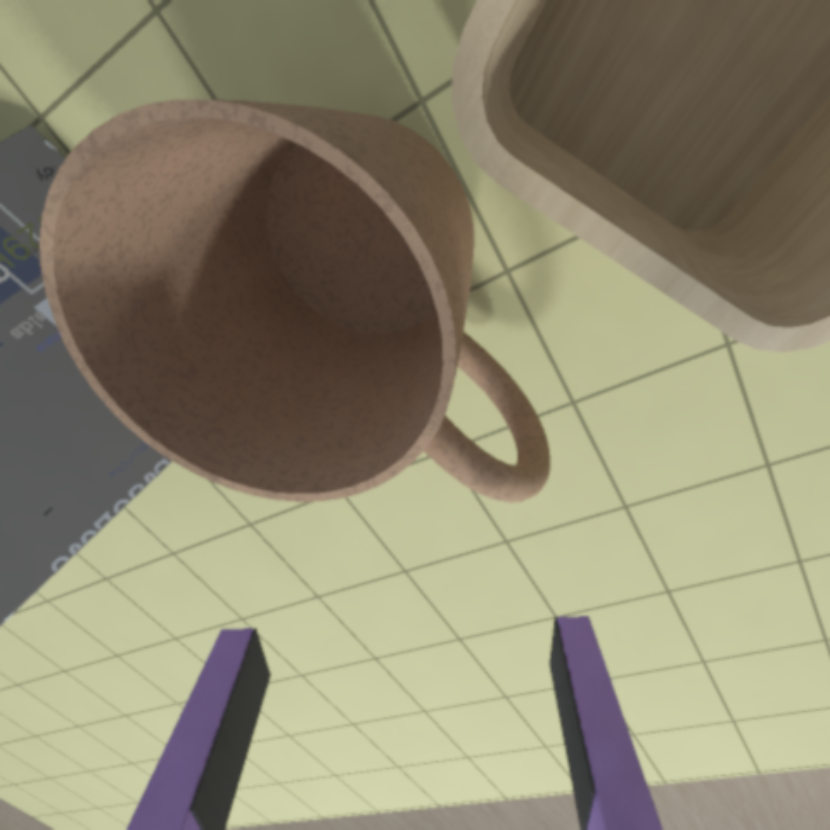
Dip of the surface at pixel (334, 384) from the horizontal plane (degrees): 86 deg
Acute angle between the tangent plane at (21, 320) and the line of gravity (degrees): 38 deg
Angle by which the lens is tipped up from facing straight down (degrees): 35 deg
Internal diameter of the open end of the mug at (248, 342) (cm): 7.7 cm
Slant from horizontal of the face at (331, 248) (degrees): 0 deg
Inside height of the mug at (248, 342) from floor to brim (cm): 8.0 cm
